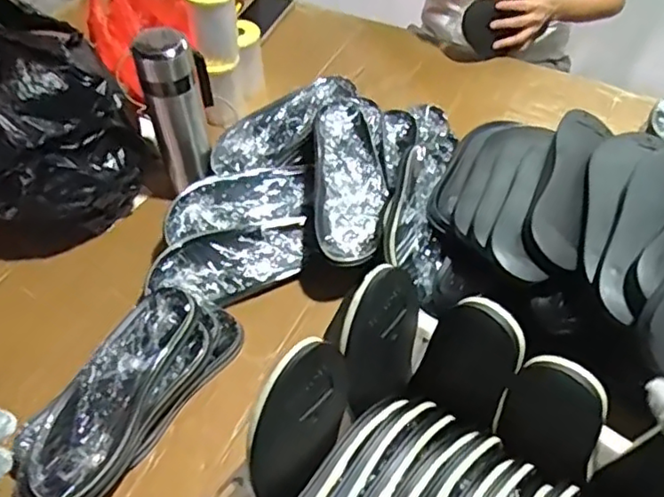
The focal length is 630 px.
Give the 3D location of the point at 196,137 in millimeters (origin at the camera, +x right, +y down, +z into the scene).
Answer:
(-180, -148, 836)

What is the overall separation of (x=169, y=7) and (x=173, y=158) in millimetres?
267

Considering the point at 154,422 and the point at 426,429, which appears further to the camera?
the point at 154,422

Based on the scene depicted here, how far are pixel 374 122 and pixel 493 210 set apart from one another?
23.2 centimetres

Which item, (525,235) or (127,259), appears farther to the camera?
(127,259)

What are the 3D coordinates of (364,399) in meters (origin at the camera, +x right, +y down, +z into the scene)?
(0.027, 0.125, 0.515)

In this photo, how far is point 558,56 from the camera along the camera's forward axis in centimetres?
132.8

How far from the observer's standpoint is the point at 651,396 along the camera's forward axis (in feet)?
1.392

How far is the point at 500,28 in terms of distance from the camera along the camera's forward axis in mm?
1074

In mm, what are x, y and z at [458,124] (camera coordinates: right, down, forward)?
(198, -194, 972)

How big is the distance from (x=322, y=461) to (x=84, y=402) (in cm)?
28.8

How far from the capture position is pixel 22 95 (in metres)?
0.711

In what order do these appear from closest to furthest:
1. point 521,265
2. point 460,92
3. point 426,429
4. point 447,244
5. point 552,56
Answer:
point 426,429 → point 521,265 → point 447,244 → point 460,92 → point 552,56

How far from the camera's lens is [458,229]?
71.8cm

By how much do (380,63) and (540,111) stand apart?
0.294 meters

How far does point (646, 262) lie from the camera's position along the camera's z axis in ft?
1.850

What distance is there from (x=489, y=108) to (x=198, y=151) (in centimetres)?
47.6

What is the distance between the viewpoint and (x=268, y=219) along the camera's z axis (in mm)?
812

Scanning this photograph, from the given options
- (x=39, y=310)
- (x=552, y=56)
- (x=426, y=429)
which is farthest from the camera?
(x=552, y=56)

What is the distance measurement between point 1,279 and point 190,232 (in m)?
0.261

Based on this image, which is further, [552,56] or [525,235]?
[552,56]

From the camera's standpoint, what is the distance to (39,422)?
638 mm

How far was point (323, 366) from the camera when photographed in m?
0.432
